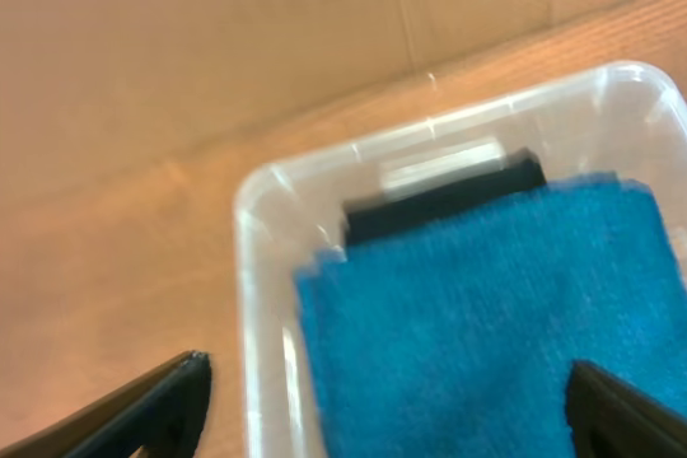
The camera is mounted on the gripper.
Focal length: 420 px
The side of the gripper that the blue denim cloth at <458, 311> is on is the right.
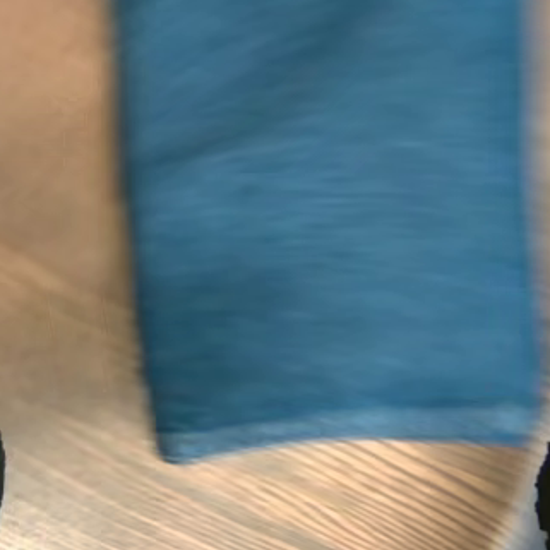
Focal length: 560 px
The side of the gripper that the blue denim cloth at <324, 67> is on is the right.
